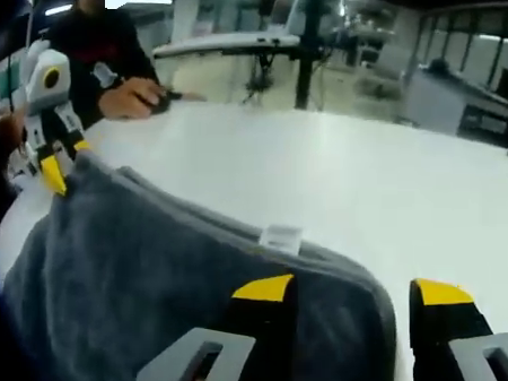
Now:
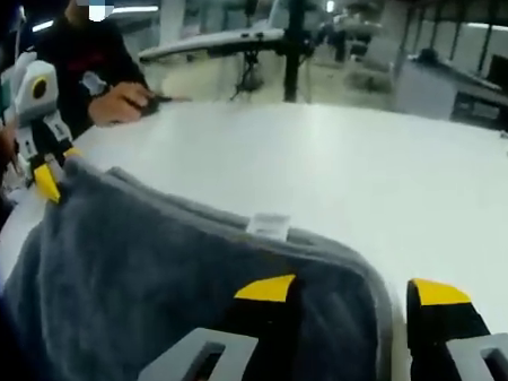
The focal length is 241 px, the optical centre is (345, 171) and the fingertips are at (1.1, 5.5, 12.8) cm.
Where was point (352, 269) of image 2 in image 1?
[363, 286]
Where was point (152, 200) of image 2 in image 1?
[165, 205]
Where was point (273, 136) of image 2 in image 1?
[285, 143]
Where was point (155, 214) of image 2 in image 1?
[168, 219]
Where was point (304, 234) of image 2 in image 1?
[315, 248]
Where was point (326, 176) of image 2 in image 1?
[336, 189]
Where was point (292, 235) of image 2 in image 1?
[304, 249]
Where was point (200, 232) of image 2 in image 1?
[213, 241]
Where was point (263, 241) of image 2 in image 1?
[276, 254]
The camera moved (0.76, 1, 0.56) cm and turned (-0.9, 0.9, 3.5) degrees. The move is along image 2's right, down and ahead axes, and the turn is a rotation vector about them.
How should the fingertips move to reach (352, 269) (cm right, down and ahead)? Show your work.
In image 1: (363, 286)
Lens distortion: small
Corrected for the turn = (363, 286) rotated by (0.9, -0.9, -3.5) degrees = (366, 280)
Parallax in x = 366 − 352 = 14 px
Pixels from centre = 366 − 345 = 21 px
Depth = (focal length × move right − pixels from centre × move ahead) / parallax = (241 × 0.76 − 21 × 0.56) / 14 = (183.16 − 11.76) / 14 = 171.4 / 14 = 12.2 cm
Right of the camera ≈ 0.4 cm
Down from the camera ≈ 5.3 cm
Offset = (right, down, depth) − fingertips = (0.4, 5.3, 12.2) − (1.1, 5.5, 12.8) = (-0.7, -0.2, -0.6) cm
If I closed now, would that point be between the fingertips? yes
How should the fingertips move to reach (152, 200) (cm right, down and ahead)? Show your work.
In image 1: (165, 205)
Lens distortion: too large to triangulate
Depth ≈ 14.5 cm
Right of the camera ≈ -15.3 cm
Down from the camera ≈ 2.3 cm
Offset = (right, down, depth) − fingertips = (-15.3, 2.3, 14.5) − (1.1, 5.5, 12.8) = (-16.4, -3.2, 1.7) cm
If I closed now, would that point be between the fingertips? no
